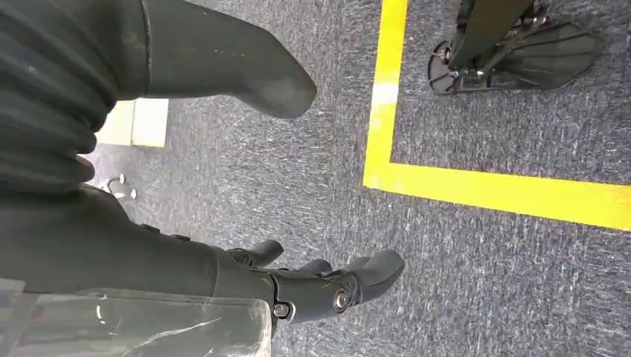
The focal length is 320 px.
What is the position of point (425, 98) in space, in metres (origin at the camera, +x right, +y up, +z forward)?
(0.211, 0.158, 0.615)

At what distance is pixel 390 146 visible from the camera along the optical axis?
66.4 cm

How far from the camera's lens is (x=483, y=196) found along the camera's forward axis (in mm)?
544

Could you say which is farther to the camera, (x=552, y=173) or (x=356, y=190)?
(x=356, y=190)

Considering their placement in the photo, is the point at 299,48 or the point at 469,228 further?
the point at 299,48

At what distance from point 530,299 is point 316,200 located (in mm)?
469

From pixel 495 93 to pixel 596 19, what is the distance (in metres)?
0.150

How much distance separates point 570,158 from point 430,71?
270mm

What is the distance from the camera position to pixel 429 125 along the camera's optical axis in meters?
0.608

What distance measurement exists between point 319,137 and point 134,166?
1209mm

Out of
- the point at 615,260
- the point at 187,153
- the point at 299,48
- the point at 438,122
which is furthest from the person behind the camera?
the point at 187,153

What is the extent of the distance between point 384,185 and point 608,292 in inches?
14.86

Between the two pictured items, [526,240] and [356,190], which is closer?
[526,240]

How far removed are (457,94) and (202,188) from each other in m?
0.900

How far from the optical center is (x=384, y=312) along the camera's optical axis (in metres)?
0.666

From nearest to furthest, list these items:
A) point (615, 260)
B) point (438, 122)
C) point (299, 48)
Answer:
1. point (615, 260)
2. point (438, 122)
3. point (299, 48)

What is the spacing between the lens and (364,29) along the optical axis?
71.0 centimetres

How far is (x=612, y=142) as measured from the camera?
437 mm

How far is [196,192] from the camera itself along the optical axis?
118.3 centimetres

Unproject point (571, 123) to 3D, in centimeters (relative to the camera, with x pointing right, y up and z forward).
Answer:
(37.4, 8.5, 46.6)

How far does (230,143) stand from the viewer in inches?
41.30

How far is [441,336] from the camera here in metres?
0.586

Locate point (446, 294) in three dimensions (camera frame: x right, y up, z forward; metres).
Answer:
(0.238, -0.208, 0.582)
